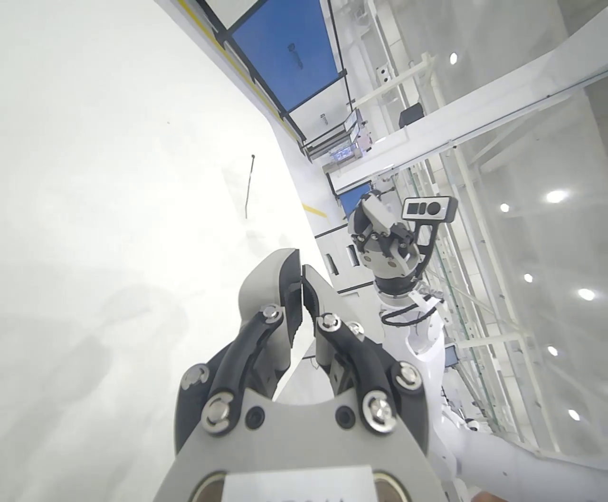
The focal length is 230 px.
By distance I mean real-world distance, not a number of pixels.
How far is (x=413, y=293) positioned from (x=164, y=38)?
19.19 inches

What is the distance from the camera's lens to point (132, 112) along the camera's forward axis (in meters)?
0.209

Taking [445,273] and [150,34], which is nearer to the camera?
[150,34]

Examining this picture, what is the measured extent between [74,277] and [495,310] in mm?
5429

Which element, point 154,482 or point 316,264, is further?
point 316,264

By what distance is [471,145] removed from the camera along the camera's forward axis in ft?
11.742

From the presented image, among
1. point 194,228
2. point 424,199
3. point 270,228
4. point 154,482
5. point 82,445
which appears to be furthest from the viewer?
point 270,228

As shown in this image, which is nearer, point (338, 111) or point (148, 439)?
point (148, 439)

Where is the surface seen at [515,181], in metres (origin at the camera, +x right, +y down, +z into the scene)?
(3.067, -1.212, 3.007)

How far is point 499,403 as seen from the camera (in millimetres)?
4066

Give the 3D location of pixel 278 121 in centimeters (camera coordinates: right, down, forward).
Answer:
(-27.4, -172.9, 256.5)

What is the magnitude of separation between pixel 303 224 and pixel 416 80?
493.9cm

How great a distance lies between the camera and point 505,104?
2299mm

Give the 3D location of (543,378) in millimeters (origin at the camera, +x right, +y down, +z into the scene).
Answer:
(4091, 1891, 3434)

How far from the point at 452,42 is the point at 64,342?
5.066 meters

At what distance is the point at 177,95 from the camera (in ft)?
0.915

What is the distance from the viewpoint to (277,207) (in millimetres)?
481

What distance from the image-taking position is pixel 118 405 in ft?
0.450

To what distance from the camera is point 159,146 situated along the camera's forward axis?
229mm

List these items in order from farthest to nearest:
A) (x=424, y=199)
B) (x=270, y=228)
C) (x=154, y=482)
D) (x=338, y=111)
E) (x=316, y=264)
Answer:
(x=338, y=111), (x=316, y=264), (x=270, y=228), (x=424, y=199), (x=154, y=482)

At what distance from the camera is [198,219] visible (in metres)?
0.252

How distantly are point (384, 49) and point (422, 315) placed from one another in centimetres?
536.8

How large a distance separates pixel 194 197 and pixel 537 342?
5.264 meters
